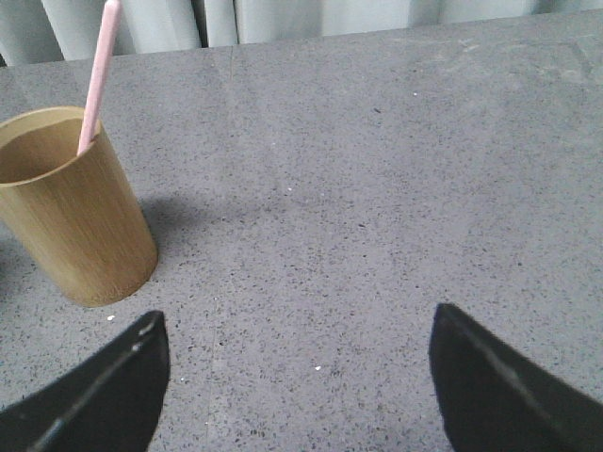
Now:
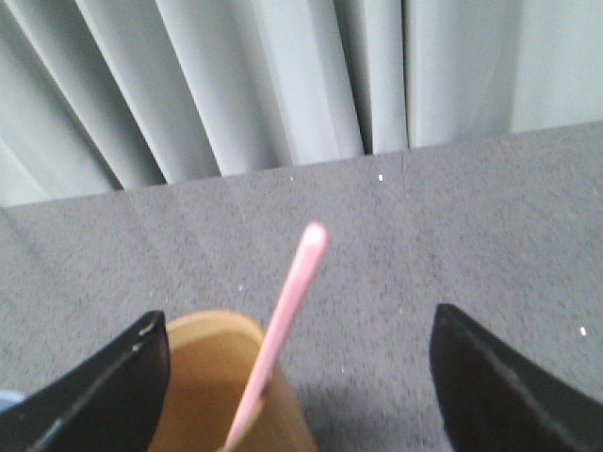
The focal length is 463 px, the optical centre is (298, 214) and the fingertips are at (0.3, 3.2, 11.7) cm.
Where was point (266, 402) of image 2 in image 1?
[95, 143]
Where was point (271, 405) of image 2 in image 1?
[99, 146]
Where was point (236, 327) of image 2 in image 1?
[73, 116]
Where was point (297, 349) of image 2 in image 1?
[134, 178]
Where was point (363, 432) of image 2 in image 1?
[181, 219]
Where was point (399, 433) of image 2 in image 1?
[207, 217]
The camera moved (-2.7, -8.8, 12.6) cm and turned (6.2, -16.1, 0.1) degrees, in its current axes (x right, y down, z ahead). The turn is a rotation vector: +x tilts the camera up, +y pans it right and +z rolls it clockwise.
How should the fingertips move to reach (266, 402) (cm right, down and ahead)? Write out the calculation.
Match in image 1: (95, 143)
Lens distortion: small
Without the rotation = (95, 143) rotated by (-6.2, 16.1, -0.1) degrees = (238, 198)
Parallax in y = 198 - 402 = -204 px
Pixels from centre = 198 - 214 = -16 px
Depth = (focal length · move down - pixels from centre · move ahead) / parallax = (463 · (-8.8) - (-16) · 12.6) / (-204) = (-4074.4 - (-201.6)) / (-204) = -3872.8 / (-204) = 19.0 cm
Right of the camera = (x - centre x) · depth / focal length = (266 - 298) · 19.0 / 463 = -1.3 cm
Down from the camera = (y - centre y) · depth / focal length = (402 - 214) · 19.0 / 463 = 7.7 cm
Offset = (right, down, depth) - fingertips = (-1.3, 7.7, 19.0) - (0.3, 3.2, 11.7) = (-1.6, 4.5, 7.3) cm
Would closing now pinch that exact spot? no
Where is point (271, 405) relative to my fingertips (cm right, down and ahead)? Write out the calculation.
Match in image 1: (99, 146)
Lens distortion: small
Without the rotation = (99, 146) rotated by (-6.2, 16.1, -0.1) degrees = (241, 200)
Parallax in y = 200 - 405 = -205 px
Pixels from centre = 200 - 214 = -14 px
Depth = (focal length · move down - pixels from centre · move ahead) / parallax = (463 · (-8.8) - (-14) · 12.6) / (-205) = (-4074.4 - (-176.4)) / (-205) = -3898 / (-205) = 19.0 cm
Right of the camera = (x - centre x) · depth / focal length = (271 - 298) · 19.0 / 463 = -1.1 cm
Down from the camera = (y - centre y) · depth / focal length = (405 - 214) · 19.0 / 463 = 7.8 cm
Offset = (right, down, depth) - fingertips = (-1.1, 7.8, 19.0) - (0.3, 3.2, 11.7) = (-1.4, 4.6, 7.3) cm
Would closing now pinch that exact spot? no
